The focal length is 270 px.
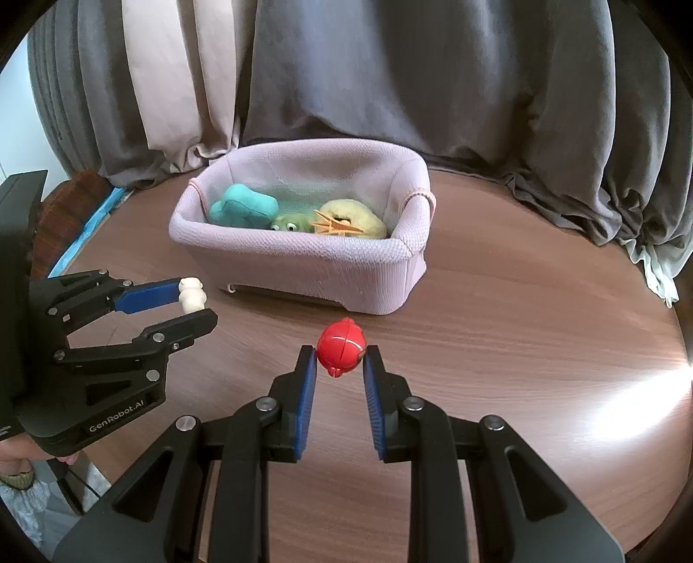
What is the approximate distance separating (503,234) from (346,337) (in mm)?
318

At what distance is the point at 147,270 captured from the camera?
1.078 ft

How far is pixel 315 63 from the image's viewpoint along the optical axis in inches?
11.73

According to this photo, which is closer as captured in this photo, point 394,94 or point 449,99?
point 449,99

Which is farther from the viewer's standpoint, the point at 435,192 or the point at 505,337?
the point at 435,192

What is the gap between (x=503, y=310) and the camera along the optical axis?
9.52 inches

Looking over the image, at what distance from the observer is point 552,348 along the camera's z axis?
0.205 meters

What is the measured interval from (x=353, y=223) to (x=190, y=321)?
0.466 ft

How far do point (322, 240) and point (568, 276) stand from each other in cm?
33.0

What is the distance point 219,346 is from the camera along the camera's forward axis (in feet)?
0.799

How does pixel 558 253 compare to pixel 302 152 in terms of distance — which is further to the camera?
pixel 558 253

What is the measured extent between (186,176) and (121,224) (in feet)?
0.625

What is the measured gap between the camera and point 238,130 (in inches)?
18.20

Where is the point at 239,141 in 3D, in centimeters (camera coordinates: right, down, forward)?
(-21.4, -30.2, 48.5)

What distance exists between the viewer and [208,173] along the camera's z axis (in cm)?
24.6

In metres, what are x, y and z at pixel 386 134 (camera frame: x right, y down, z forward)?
(0.084, -0.262, 0.413)

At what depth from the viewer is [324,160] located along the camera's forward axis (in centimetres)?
26.3

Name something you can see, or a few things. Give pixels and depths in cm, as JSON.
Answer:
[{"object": "red toy", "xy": [340, 346], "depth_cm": 10.4}, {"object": "teal plush", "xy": [242, 205], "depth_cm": 23.4}, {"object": "yellow duck plush", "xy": [352, 216], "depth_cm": 21.3}, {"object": "small green frog toy", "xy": [289, 222], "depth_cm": 25.8}, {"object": "pink knitted basket", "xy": [367, 260], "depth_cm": 17.0}, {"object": "cream figurine", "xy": [191, 295], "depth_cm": 15.9}]
